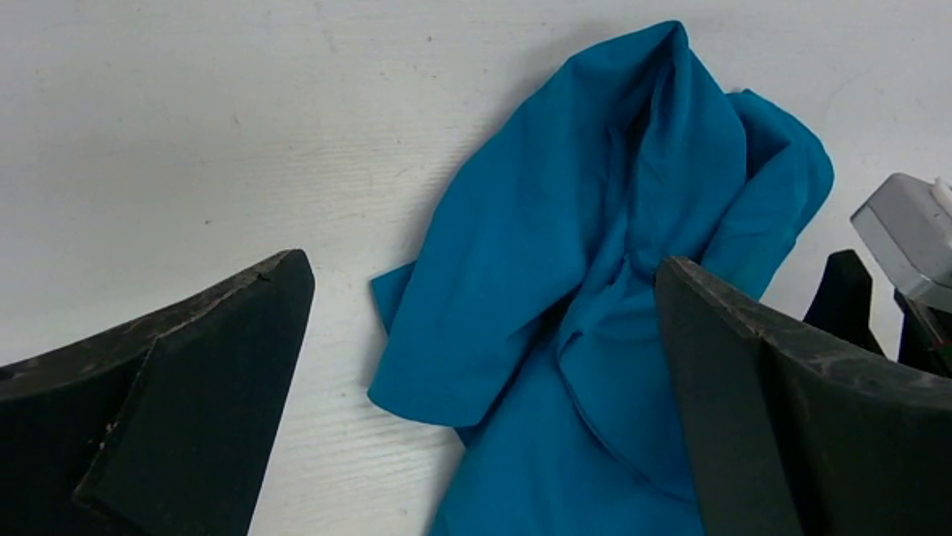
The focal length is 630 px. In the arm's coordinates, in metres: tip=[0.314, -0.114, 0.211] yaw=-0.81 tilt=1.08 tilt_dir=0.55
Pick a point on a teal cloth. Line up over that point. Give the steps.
Teal cloth: at (631, 166)
Going straight down, the gripper lands at: (360, 281)
Gap right in the image: about 0.134 m
Gap up in the image: about 0.061 m
Image right, in the arm's axes = (cos(yaw), sin(yaw)) = (cos(-0.81), sin(-0.81)) = (0.689, -0.724)
Image up, in the arm's axes = (-sin(yaw), cos(yaw)) = (0.724, 0.689)
Move = gap right * image right + gap up * image up = 0.134 * (0.689, -0.724) + 0.061 * (0.724, 0.689) = (0.136, -0.055) m
Target = tip + move = (0.314, -0.114) + (0.136, -0.055) = (0.450, -0.169) m
Distance to move = sqrt(0.136^2 + (-0.055)^2) = 0.147 m
Already lined up (within 0.02 m)? 0.147 >= 0.02, so no
